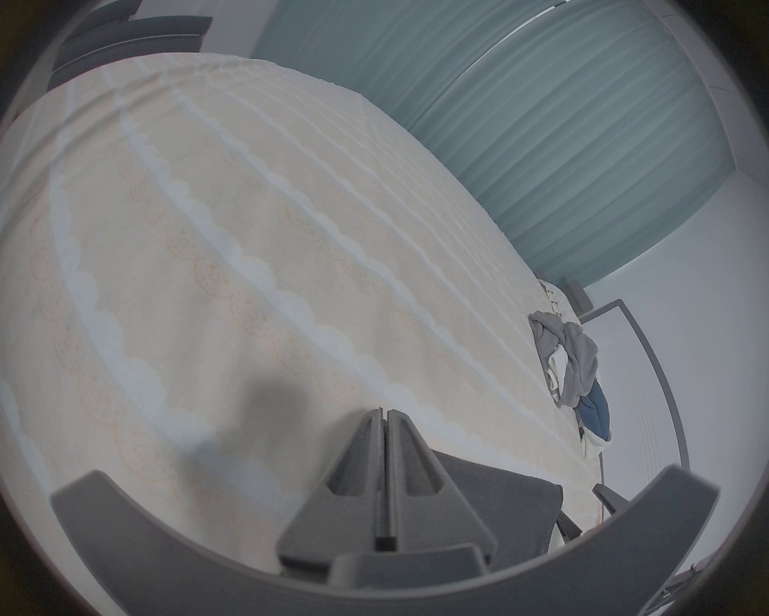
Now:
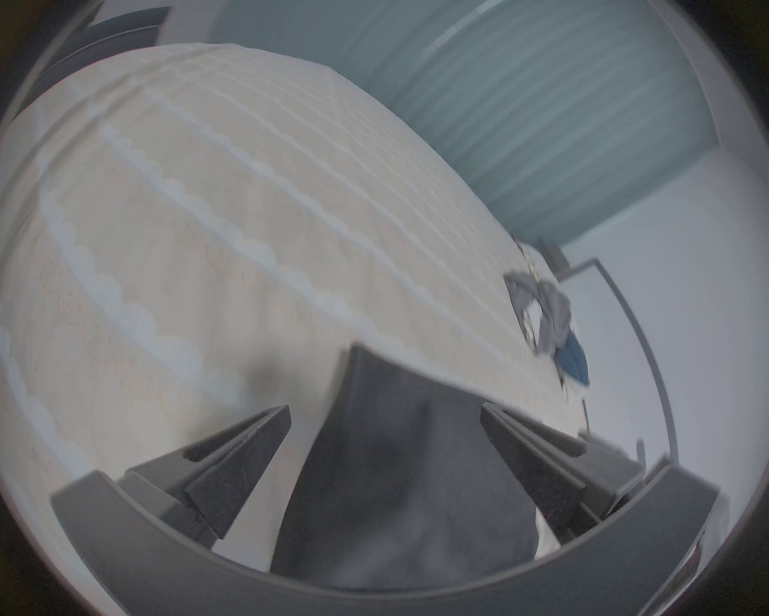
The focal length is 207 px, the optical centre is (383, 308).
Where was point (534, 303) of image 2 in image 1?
[560, 349]
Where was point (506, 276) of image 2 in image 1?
[531, 317]
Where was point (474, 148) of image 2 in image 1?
[500, 184]
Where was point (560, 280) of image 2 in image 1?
[583, 322]
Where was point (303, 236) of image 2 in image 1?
[312, 258]
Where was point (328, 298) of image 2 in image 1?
[331, 336]
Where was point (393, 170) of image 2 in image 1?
[420, 198]
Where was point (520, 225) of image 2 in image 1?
[543, 263]
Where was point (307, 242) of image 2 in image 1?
[316, 266]
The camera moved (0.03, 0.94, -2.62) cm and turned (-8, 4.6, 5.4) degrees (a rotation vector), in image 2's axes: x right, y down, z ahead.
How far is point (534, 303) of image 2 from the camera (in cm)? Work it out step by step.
Same point in image 1: (560, 349)
Lens distortion: too large to triangulate
Estimated depth: about 43.1 cm
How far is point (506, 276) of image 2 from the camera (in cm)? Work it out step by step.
Same point in image 1: (531, 317)
Lens distortion: too large to triangulate
Estimated depth: about 49.5 cm
